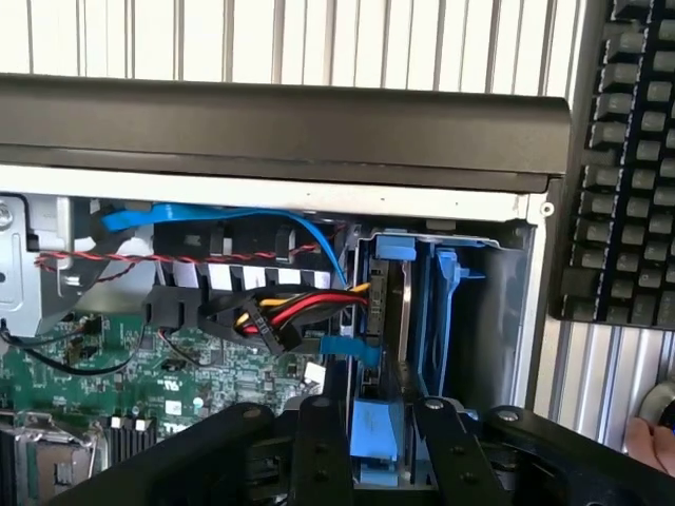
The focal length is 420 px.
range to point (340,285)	0.23 m
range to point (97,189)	0.17 m
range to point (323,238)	0.22 m
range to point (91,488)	0.07 m
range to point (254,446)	0.09 m
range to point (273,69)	0.33 m
